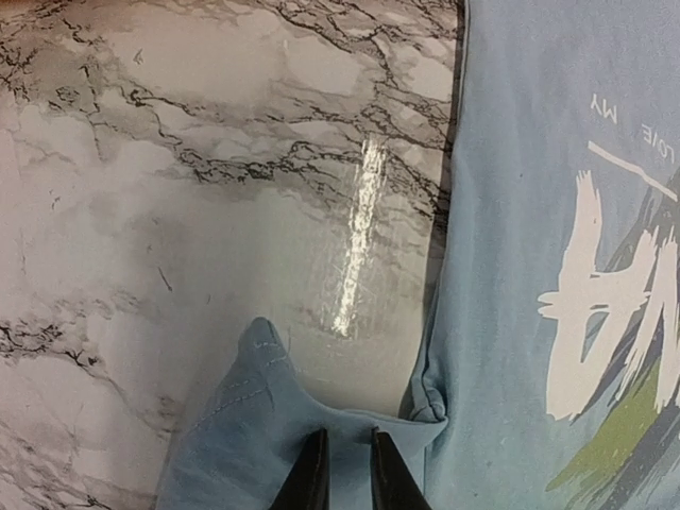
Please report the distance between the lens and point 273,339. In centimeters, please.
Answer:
Roughly 11.7 centimetres
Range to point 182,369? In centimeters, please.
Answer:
Roughly 11.3 centimetres
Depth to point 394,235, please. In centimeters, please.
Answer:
Roughly 12.8 centimetres
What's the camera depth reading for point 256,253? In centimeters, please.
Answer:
Roughly 11.9 centimetres
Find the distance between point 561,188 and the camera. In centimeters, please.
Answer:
Roughly 14.1 centimetres
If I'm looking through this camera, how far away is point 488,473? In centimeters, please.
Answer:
Roughly 13.0 centimetres
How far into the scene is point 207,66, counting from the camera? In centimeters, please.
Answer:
Roughly 11.8 centimetres
